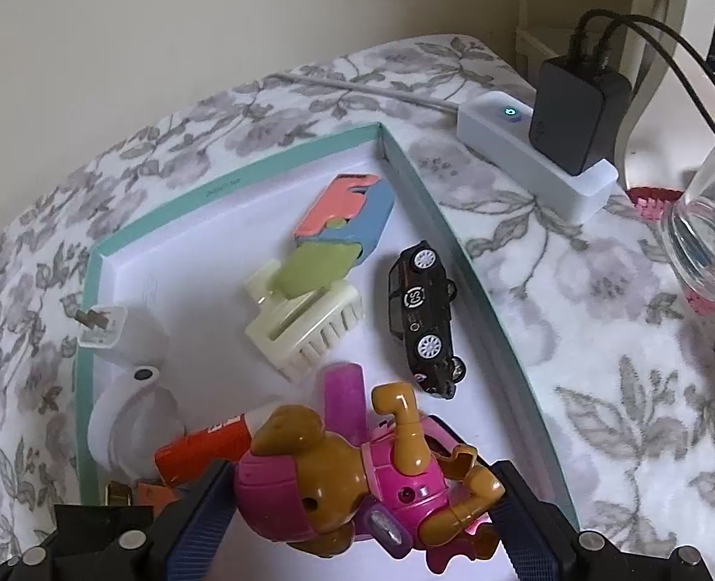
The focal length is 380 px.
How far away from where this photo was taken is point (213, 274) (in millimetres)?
235

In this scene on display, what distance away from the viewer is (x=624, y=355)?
0.17m

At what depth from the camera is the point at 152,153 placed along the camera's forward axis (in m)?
0.35

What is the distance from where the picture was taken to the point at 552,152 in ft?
0.66

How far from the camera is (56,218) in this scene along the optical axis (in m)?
0.34

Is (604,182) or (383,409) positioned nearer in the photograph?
(383,409)

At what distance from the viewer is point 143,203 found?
30.0 cm

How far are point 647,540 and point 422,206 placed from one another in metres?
0.22

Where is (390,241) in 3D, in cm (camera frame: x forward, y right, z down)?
(22.3, 1.9, -2.9)

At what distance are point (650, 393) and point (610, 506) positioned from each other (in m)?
0.07

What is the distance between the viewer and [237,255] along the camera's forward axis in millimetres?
239

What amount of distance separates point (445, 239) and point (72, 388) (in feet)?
0.91

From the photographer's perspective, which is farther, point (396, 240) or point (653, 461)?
point (396, 240)

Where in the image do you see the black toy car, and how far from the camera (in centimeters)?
(422, 321), 15.9 centimeters

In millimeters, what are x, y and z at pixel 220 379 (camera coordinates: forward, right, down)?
(195, -76, 47)

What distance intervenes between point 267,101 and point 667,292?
379mm

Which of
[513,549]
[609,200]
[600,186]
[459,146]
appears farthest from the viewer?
[459,146]

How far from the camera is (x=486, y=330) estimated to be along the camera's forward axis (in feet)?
0.56
